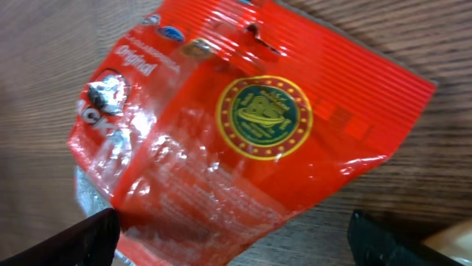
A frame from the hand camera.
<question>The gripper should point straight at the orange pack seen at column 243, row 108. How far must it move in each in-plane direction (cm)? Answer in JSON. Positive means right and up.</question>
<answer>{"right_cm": 0.3, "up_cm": 4.6}</answer>
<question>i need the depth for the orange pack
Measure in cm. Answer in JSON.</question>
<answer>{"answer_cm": 7.7}</answer>
